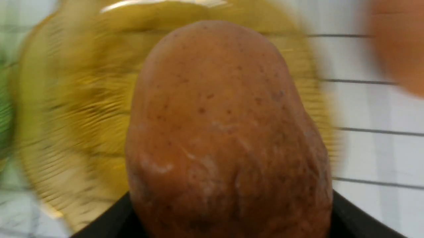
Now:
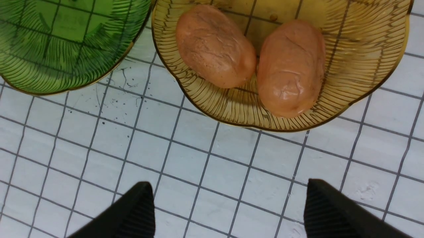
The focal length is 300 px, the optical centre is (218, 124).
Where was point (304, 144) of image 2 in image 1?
out of view
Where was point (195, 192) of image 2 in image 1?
out of view
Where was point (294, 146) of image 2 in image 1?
out of view
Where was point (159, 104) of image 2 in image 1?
out of view
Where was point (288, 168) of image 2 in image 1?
out of view
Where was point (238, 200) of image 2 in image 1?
out of view
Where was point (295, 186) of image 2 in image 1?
out of view
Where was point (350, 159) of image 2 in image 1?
out of view
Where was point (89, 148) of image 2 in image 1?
out of view
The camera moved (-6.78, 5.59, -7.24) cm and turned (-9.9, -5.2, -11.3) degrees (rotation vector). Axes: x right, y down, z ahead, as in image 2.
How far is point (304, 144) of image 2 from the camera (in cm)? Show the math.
Match in image 1: out of view, so can't triangulate
Depth by eye ~ 32.5 cm
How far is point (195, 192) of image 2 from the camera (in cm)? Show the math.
Match in image 1: out of view, so can't triangulate
Depth by eye ~ 34.7 cm
